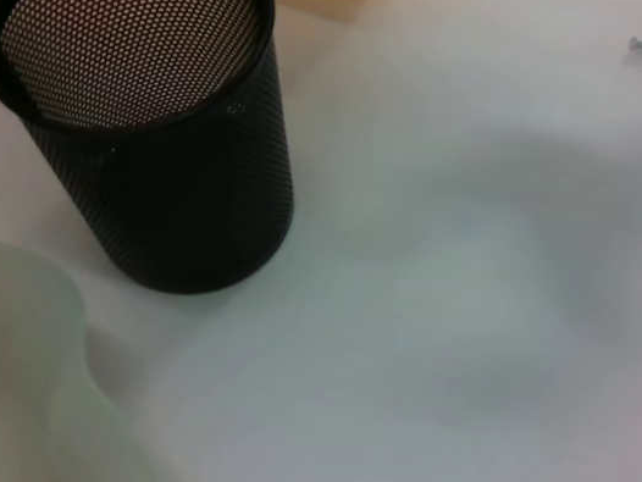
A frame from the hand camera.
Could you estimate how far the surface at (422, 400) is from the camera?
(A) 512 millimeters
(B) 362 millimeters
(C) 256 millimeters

C

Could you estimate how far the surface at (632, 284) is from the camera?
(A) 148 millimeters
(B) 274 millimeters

B

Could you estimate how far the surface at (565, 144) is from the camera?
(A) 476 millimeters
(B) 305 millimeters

B

